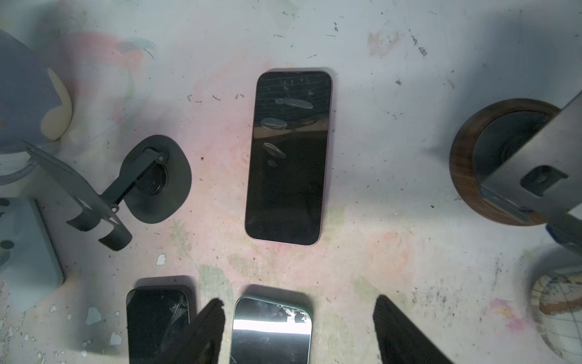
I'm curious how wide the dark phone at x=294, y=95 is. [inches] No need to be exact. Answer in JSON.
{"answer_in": 3}
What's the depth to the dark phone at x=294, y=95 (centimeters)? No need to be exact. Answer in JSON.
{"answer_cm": 19}
